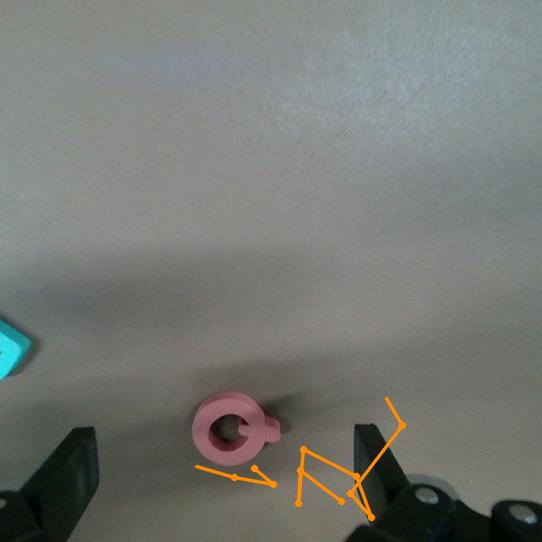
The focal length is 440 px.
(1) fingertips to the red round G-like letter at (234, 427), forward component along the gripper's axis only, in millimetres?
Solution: Approx. 35 mm.
